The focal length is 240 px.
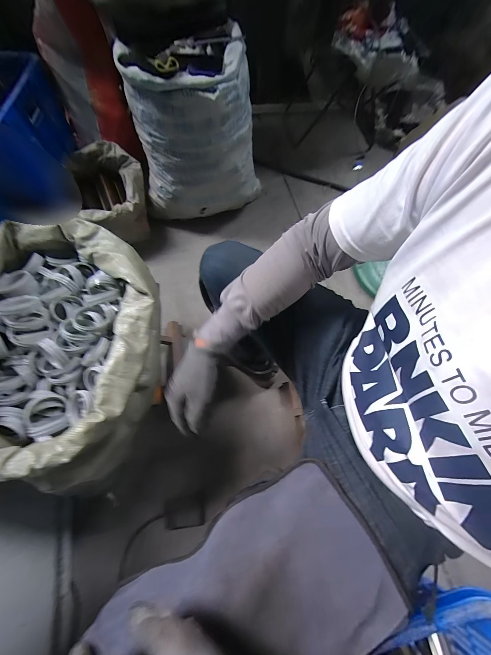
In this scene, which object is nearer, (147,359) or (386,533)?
(386,533)

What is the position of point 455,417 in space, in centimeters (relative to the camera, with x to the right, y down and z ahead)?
(17.4, 7.4, 19.8)

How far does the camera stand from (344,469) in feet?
1.13

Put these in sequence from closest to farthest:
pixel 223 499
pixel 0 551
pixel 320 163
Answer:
1. pixel 0 551
2. pixel 223 499
3. pixel 320 163

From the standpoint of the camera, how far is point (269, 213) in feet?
3.76

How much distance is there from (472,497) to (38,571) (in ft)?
2.58

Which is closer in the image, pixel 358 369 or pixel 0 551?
pixel 358 369

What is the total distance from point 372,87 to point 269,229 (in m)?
0.72

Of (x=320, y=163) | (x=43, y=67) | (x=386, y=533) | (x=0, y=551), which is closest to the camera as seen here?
(x=386, y=533)

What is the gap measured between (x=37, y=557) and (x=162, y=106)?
1186 millimetres

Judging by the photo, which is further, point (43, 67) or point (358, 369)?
point (43, 67)

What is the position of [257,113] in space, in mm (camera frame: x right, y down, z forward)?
(67, -1246, 1391)

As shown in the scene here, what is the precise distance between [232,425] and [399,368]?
629 millimetres

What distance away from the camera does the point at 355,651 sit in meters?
0.27

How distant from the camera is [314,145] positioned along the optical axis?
1223 mm

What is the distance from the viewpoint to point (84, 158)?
100.3 centimetres

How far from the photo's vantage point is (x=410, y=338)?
0.24m

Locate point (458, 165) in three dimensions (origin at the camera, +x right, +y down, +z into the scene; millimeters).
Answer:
(171, -130, 191)

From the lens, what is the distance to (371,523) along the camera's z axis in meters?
0.31

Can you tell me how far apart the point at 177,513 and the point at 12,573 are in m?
0.35

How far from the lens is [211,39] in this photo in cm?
69.1

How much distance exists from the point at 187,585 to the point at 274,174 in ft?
4.80

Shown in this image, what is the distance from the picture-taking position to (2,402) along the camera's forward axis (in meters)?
0.41
